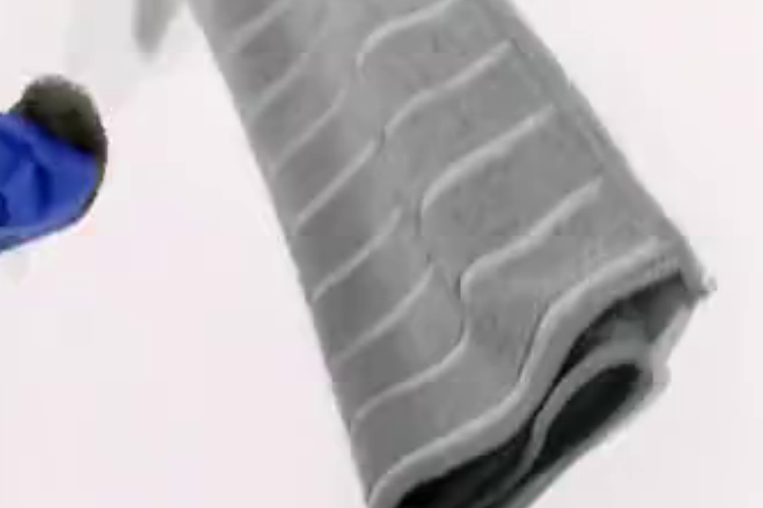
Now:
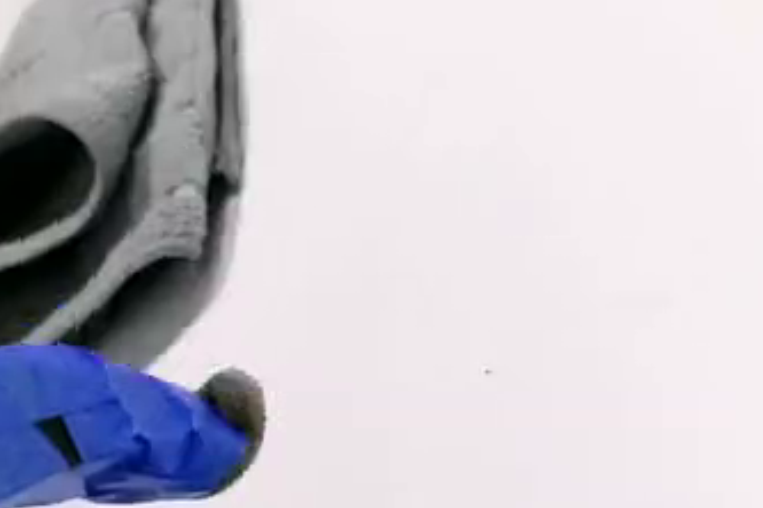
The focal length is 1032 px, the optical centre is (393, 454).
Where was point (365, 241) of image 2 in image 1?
out of view
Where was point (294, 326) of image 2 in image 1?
[671, 81]
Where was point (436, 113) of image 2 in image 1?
out of view
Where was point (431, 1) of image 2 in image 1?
out of view
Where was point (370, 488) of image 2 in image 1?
out of view
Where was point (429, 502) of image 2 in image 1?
out of view
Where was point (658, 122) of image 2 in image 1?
out of view
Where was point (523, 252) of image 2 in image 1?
out of view
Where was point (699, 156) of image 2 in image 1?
out of view
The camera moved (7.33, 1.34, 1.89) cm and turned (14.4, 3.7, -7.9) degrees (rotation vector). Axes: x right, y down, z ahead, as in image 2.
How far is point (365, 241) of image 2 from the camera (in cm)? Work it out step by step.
Same point in image 1: out of view, so can't triangulate
Depth ≈ 21.3 cm
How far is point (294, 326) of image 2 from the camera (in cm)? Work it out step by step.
Same point in image 1: (671, 81)
Lens distortion: small
With the camera's turn undone = (671, 81) rotated by (-14.4, -3.7, 7.9) degrees = (616, 392)
Parallax in x = 616 - 294 = 322 px
Pixels from centre = 616 - 393 = 223 px
Depth = (focal length · move right - pixels from centre · move ahead) / parallax = (1032 · 7.33 - 223 · 1.89) / 322 = (7564.56 - 421.47) / 322 = 7143.09 / 322 = 22.2 cm
